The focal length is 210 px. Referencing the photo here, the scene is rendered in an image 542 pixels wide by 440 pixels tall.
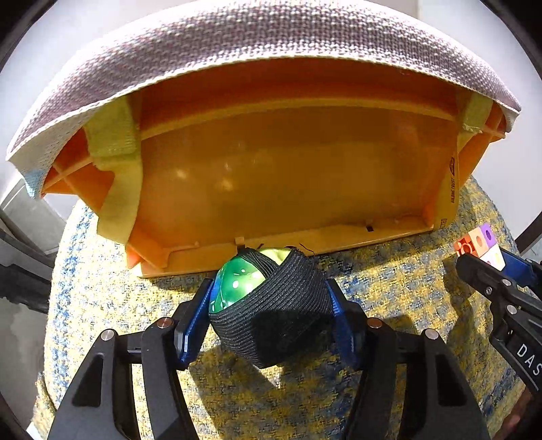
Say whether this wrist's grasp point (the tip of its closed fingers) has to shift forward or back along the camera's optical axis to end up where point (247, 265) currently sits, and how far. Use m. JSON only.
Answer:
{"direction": "back", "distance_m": 0.041}

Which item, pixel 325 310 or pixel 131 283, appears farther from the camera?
pixel 131 283

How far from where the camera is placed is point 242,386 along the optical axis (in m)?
0.102

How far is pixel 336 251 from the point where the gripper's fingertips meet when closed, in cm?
5.6

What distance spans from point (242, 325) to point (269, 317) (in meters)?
0.012

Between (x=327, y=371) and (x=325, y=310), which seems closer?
(x=325, y=310)

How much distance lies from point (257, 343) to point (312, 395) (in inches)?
2.56

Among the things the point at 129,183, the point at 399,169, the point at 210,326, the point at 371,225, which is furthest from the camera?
the point at 371,225

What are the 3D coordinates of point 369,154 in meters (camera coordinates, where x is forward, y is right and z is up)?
(0.088, 0.050, 0.037)

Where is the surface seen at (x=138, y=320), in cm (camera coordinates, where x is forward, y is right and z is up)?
(12.6, -10.0, -7.0)

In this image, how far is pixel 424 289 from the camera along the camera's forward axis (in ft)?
0.399

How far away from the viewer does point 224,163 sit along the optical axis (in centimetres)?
8.4

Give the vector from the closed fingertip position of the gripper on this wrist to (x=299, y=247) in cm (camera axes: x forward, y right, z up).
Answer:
(1.2, 2.2, 2.2)

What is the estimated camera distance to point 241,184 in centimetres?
9.7

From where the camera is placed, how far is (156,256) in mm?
125

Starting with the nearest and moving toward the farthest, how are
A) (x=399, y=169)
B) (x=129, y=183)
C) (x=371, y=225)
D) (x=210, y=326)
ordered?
1. (x=129, y=183)
2. (x=399, y=169)
3. (x=210, y=326)
4. (x=371, y=225)

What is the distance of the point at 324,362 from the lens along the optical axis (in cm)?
10.7

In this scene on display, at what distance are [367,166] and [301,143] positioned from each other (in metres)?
0.042

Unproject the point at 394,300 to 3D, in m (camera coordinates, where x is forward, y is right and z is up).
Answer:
(0.122, 0.090, -0.051)

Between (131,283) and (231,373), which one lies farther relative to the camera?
(131,283)

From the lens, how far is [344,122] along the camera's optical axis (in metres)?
0.071

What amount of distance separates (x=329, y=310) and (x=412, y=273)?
9.6 cm

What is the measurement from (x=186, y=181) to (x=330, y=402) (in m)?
0.149

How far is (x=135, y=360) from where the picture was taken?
0.056 metres

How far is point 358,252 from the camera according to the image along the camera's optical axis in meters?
0.144

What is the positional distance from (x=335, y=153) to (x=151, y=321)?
0.526ft

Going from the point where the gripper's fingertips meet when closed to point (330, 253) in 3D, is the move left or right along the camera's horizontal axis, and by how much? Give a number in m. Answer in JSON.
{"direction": "right", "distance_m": 0.046}
